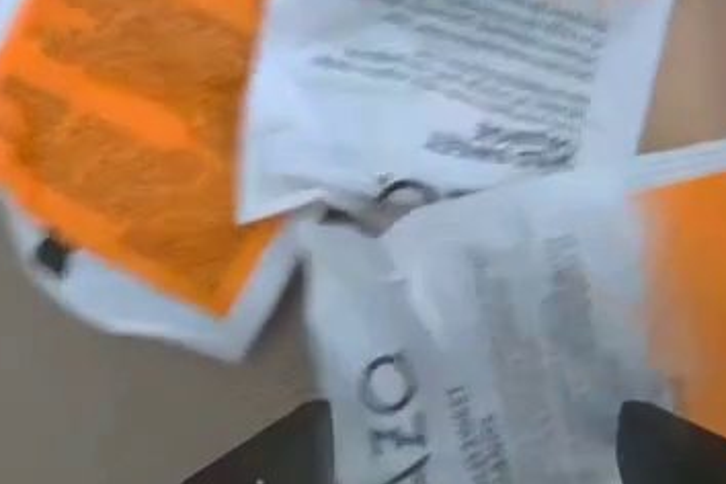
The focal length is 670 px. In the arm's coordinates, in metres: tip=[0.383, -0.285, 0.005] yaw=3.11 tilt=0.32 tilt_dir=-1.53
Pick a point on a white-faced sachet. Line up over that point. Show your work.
White-faced sachet: at (509, 382)
Going straight down, the gripper lands at: (482, 422)
Gap right in the image ≈ 0.005 m
Gap up in the image ≈ 0.007 m
Image right, in the arm's axes = (cos(yaw), sin(yaw)) = (cos(3.11), sin(3.11)) = (-1.000, 0.032)
Image up, in the arm's axes = (-sin(yaw), cos(yaw)) = (-0.032, -1.000)
Move = gap right · image right + gap up · image up = 0.005 · (-1.000, 0.032) + 0.007 · (-0.032, -1.000) = (-0.005, -0.007) m
New position = tip + move = (0.383, -0.285) + (-0.005, -0.007) = (0.378, -0.292) m
Distance to move = √((-0.005)² + (-0.007)²) = 0.009 m
Lined up to begin with (within 0.02 m)? 0.009 < 0.02, so yes
